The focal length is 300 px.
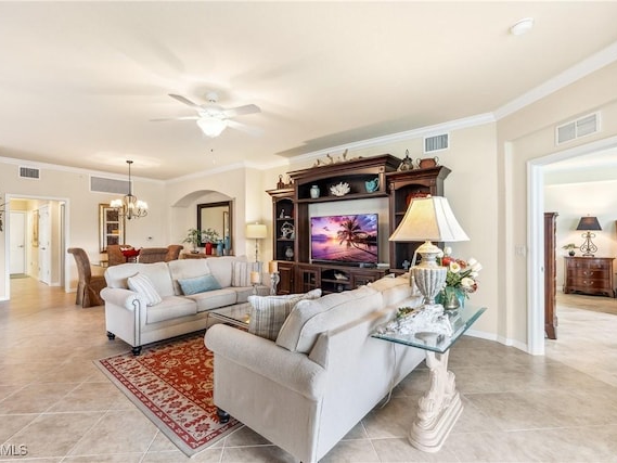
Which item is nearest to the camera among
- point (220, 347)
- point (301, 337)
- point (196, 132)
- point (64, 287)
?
point (301, 337)

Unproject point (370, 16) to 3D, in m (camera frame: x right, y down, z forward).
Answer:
(0.40, -1.41, 2.00)

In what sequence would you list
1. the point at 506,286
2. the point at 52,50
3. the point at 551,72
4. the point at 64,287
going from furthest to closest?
the point at 64,287 > the point at 506,286 > the point at 551,72 > the point at 52,50

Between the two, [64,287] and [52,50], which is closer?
[52,50]

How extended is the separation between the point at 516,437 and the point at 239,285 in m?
3.54

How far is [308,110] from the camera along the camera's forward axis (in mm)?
3507

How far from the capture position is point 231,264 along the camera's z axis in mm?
4701

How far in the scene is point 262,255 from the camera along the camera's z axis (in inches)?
244

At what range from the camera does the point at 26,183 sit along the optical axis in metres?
5.78

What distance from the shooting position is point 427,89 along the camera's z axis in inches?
120

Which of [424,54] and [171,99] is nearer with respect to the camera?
[424,54]

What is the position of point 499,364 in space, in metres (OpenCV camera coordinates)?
(1.87, 1.31, 3.04)

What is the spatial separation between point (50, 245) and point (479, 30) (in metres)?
9.52

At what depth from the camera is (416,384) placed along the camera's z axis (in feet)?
8.72

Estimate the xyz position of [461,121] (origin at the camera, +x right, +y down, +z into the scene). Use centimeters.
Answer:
(194, -140, 392)

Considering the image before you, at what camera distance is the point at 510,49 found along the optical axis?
240 cm

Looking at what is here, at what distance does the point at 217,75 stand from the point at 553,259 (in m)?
4.20

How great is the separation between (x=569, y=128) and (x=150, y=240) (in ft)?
26.9

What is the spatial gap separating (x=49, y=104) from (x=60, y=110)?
0.14 m

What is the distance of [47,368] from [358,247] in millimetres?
3877

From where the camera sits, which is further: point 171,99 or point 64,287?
point 64,287

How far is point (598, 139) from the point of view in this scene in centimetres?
265

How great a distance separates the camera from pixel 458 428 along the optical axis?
2.06 metres
